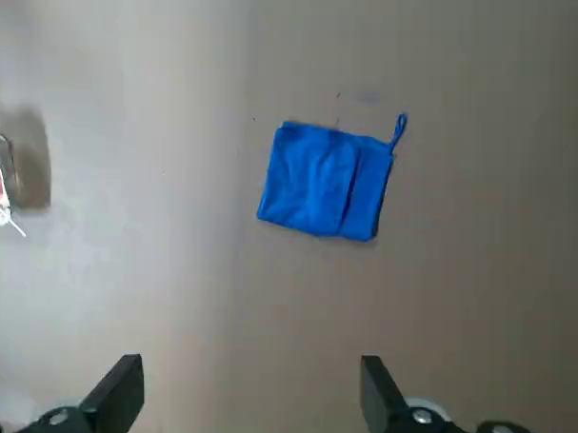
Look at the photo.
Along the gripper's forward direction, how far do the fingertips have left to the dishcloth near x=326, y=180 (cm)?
Approximately 38.5 cm.
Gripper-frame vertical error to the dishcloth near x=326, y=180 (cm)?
8.2 cm up.
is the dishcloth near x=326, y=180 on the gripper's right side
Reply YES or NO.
YES.
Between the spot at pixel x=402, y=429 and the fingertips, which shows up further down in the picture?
The spot at pixel x=402, y=429.
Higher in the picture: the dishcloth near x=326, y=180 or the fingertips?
The dishcloth near x=326, y=180.
